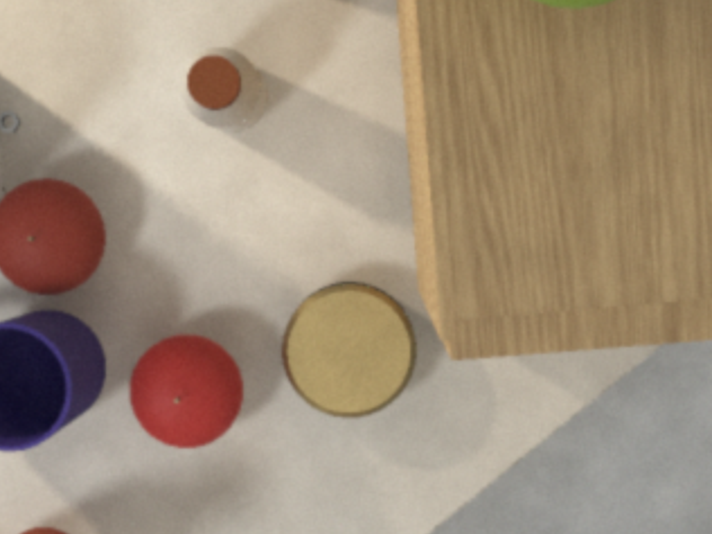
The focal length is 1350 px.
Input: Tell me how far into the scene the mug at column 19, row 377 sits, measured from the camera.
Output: The depth is 88.1 cm.
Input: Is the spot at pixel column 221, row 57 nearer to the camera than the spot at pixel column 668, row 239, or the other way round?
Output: The closer one is the spot at pixel column 668, row 239.
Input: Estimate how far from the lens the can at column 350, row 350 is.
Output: Roughly 84.5 cm from the viewpoint.
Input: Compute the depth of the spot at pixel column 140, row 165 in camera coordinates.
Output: The spot at pixel column 140, row 165 sits about 87.7 cm away.
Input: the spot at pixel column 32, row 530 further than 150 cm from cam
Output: nope
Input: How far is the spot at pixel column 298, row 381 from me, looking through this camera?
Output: The spot at pixel column 298, row 381 sits about 84.6 cm away.
